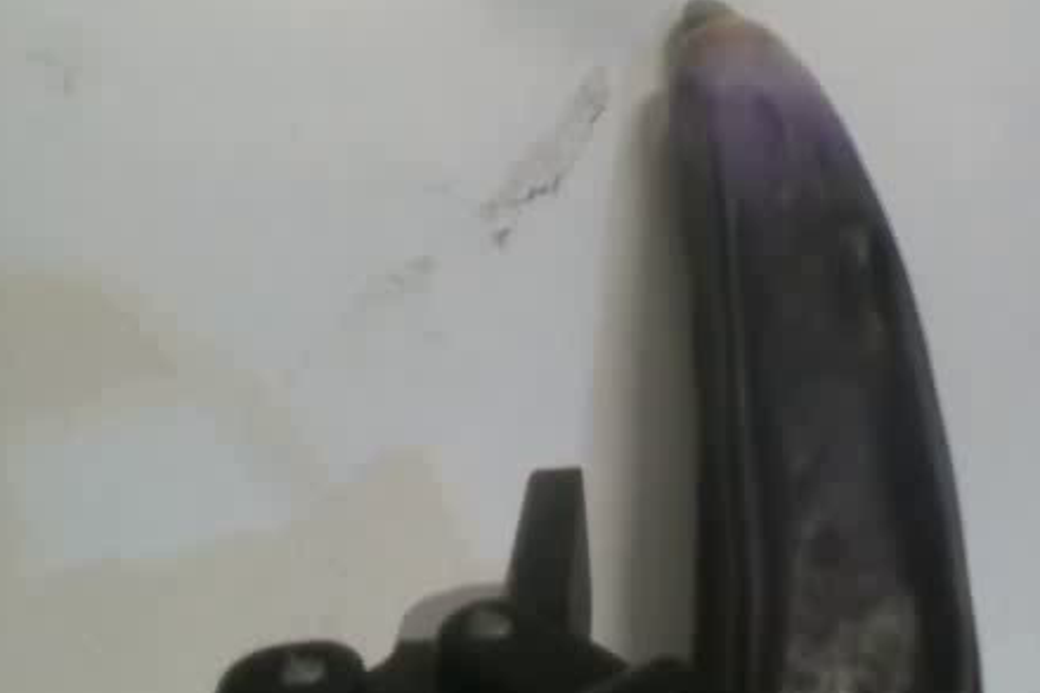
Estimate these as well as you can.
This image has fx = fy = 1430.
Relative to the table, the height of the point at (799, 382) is 3 cm.
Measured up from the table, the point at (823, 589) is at 3 cm.
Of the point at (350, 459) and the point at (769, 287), the point at (350, 459) is lower.
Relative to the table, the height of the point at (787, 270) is 3 cm.
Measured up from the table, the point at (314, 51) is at 0 cm.
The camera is 21 cm above the table.
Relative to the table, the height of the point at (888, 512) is 3 cm.
